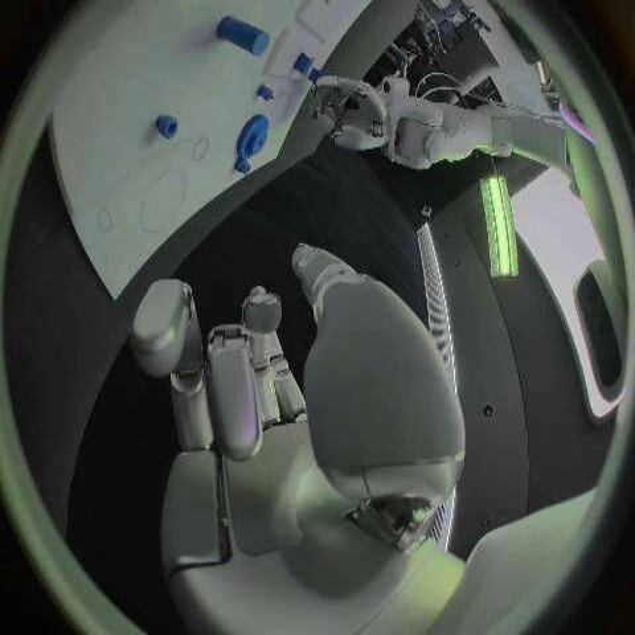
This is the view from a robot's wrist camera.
Operator: Given the spot at (175, 262) and the spot at (163, 225), return the one closer to the camera.
Robot: the spot at (163, 225)
Operator: Length of the straight line joining the spot at (417, 221) and the spot at (175, 262)?
Robot: 329.6 cm
Operator: So how far away from us is the spot at (417, 221) in this picture?
Robot: 255.3 cm
Operator: i need the depth for the spot at (213, 173)
Robot: 19.4 cm
